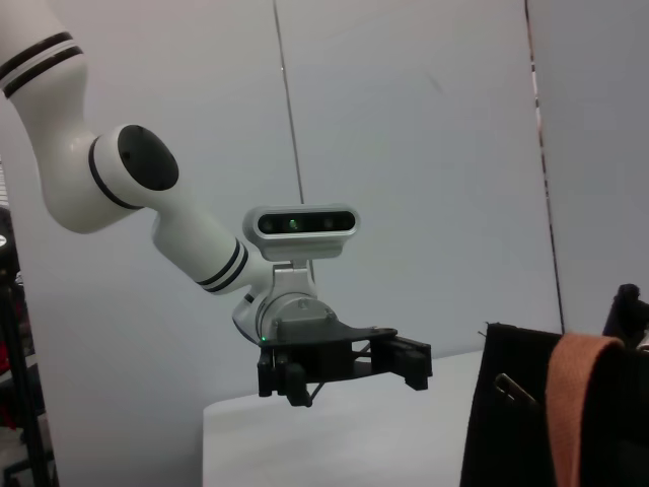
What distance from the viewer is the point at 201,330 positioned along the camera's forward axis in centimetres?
89.0

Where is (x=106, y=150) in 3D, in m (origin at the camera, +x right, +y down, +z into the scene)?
(-0.175, -0.074, 0.483)

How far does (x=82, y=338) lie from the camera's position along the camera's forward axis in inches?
33.82

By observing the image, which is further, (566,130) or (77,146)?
(566,130)

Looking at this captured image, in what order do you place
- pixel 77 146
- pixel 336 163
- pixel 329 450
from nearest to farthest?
pixel 77 146 → pixel 329 450 → pixel 336 163

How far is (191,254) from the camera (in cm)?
55.3

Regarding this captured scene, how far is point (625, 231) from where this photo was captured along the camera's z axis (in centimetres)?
89.9

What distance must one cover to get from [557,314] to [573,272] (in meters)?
0.076

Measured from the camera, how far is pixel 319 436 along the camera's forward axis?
777mm

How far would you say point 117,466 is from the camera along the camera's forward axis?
34.75 inches

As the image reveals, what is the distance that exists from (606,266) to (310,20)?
57.2cm

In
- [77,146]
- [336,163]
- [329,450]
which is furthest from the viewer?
[336,163]

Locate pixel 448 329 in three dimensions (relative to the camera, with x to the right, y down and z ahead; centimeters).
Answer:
(18.7, 13.4, 97.8)

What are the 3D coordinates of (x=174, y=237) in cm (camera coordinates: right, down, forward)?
(-13.8, -0.6, 54.4)

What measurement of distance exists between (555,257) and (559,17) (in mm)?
365

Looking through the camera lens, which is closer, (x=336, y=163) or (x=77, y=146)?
(x=77, y=146)

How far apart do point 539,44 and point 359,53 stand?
27.6 centimetres

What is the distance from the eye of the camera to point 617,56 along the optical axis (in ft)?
2.747

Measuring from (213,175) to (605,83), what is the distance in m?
0.564

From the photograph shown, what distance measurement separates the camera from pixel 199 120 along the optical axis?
875 mm

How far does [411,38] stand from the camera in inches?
36.33

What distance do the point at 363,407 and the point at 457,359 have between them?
0.215 meters

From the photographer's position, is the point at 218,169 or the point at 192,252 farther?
the point at 218,169
